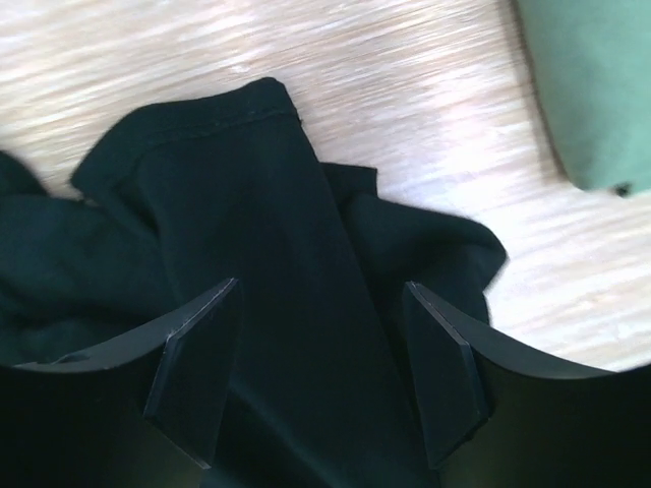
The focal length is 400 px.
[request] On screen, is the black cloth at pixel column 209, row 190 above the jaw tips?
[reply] yes
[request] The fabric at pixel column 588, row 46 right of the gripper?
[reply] yes
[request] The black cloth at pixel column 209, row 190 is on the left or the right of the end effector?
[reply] left
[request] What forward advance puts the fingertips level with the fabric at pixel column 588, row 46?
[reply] 7.7 cm
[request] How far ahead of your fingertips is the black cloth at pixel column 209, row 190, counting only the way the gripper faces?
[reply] 5.0 cm
